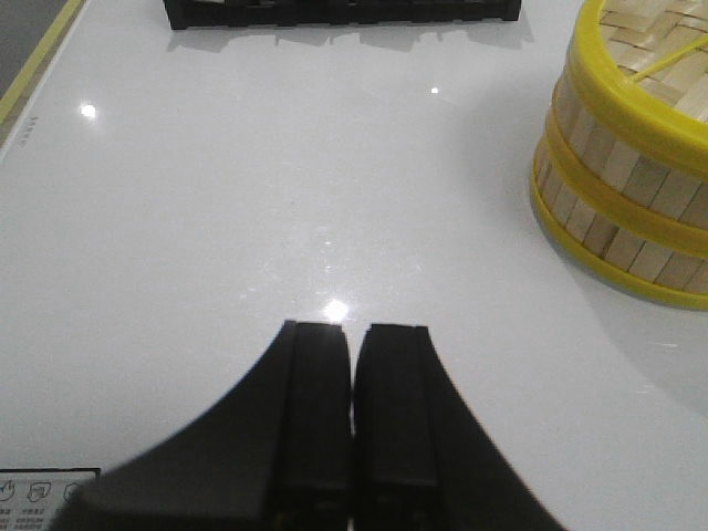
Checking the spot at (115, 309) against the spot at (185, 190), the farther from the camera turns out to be the spot at (185, 190).
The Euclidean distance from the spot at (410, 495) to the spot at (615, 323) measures 35 cm.
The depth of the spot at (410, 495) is 7 cm.
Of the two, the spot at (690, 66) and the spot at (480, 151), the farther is the spot at (480, 151).
